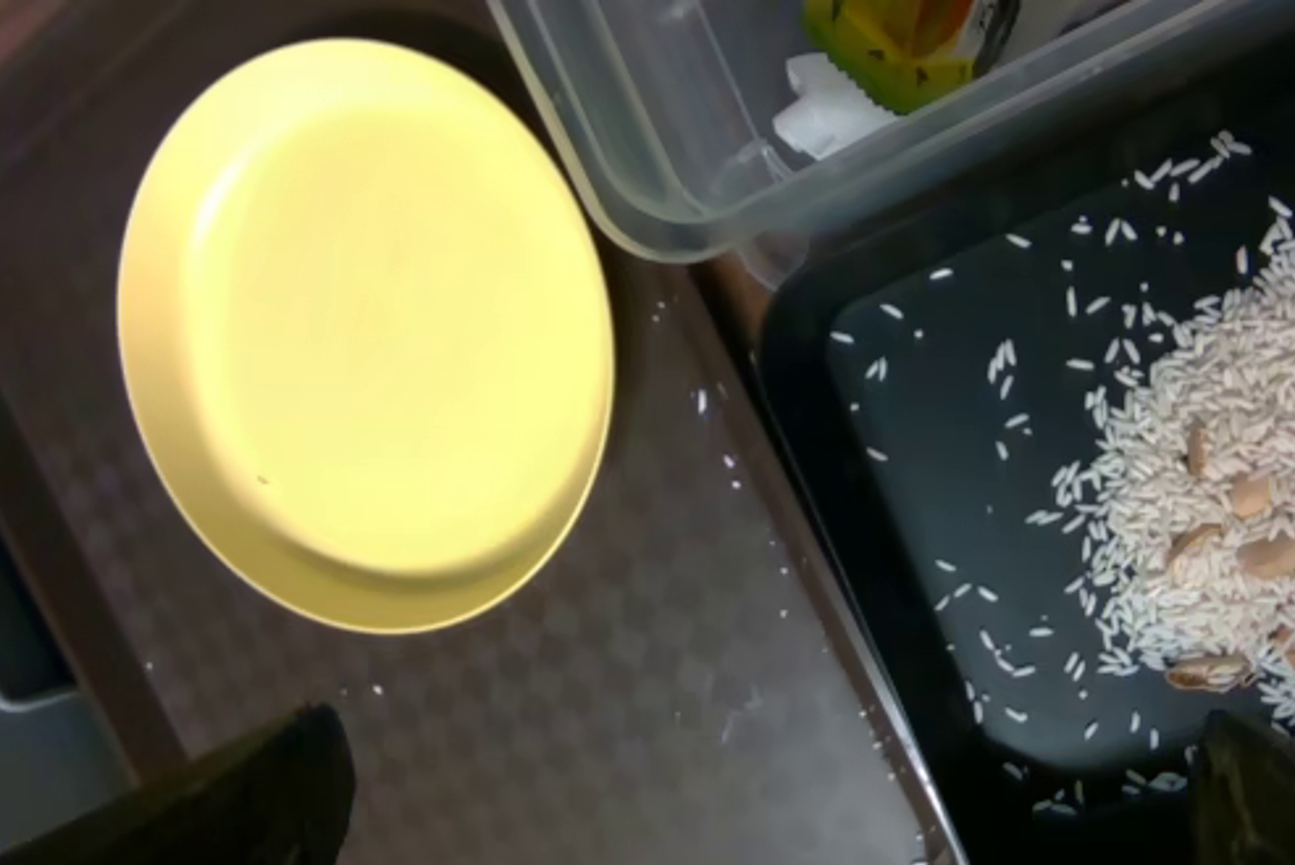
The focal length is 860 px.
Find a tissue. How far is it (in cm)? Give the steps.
Location: (831, 106)
Edge pixels: (794, 147), (851, 79)
Size in the image = sqrt((851 - 794)^2 + (147 - 79)^2) = 89 px
True size: about 2.0 cm
Depth = focal length * true size / size in the image = 860 * 2.0 / 89 = 19.3 cm
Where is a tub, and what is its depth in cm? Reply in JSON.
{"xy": [584, 132], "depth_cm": 15.5}
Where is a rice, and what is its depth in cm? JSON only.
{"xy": [1293, 500], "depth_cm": 22.0}
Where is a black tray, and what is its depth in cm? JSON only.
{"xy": [876, 450], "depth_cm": 24.8}
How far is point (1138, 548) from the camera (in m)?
0.233
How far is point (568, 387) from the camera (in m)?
0.269
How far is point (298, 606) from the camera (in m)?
0.295
